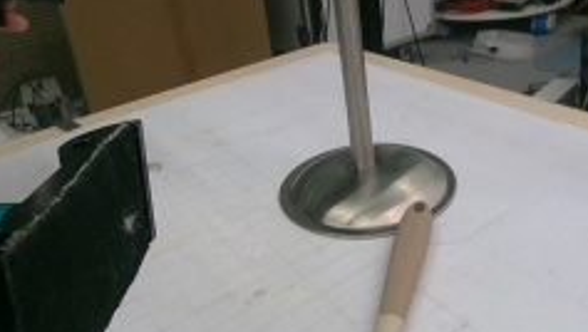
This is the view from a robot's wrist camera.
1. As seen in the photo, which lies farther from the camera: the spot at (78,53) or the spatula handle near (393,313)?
The spot at (78,53)
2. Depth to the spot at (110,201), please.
Around 8.8cm
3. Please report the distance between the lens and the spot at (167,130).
Around 63.6cm
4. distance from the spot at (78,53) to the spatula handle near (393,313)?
Around 191.5cm
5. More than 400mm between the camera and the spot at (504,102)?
Yes
